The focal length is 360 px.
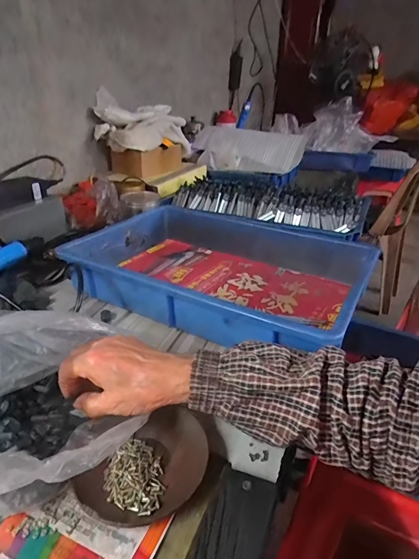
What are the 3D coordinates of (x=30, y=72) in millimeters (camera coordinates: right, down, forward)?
(-364, -420, 736)

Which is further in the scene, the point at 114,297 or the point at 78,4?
the point at 78,4

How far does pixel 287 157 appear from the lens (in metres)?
1.143

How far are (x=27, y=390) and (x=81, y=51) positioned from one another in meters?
0.812

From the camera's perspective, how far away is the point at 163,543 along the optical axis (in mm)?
270

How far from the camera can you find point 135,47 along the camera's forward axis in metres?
1.169

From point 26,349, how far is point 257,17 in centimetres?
187.9

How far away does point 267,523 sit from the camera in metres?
0.278

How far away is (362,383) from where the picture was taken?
30.5 centimetres

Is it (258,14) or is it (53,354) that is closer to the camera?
(53,354)

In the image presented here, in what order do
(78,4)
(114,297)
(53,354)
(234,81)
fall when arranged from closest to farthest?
1. (53,354)
2. (114,297)
3. (78,4)
4. (234,81)

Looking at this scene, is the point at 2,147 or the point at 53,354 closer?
the point at 53,354

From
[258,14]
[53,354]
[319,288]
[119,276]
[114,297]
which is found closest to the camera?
[53,354]

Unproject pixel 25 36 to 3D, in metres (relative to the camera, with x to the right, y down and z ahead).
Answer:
(-0.358, -0.472, 0.705)

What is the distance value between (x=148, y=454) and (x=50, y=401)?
0.119m

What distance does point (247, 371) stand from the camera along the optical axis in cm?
30.8

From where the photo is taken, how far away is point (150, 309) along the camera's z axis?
51.9 centimetres

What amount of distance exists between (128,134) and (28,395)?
686 mm

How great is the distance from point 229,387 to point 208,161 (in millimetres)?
949

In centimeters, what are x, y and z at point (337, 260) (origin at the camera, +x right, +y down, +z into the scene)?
(23.0, -3.5, 64.9)

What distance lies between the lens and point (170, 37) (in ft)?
3.900

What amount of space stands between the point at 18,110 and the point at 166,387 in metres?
0.681

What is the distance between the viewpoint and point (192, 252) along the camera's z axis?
74.0 centimetres
